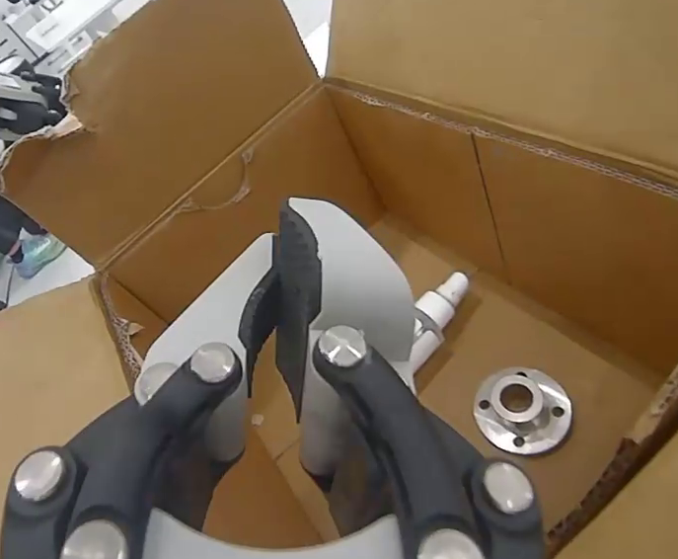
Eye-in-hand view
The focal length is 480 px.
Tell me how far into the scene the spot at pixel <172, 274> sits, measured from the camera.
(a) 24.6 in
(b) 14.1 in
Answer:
(b)
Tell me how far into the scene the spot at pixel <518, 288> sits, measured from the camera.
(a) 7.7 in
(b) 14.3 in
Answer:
(b)
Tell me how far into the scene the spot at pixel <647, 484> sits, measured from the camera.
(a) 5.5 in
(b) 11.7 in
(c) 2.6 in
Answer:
(a)
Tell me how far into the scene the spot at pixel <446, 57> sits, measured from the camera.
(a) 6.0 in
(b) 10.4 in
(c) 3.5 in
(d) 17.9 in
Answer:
(b)
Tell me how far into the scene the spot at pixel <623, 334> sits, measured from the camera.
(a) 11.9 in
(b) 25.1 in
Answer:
(a)
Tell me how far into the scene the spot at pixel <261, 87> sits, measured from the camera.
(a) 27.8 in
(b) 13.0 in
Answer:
(b)
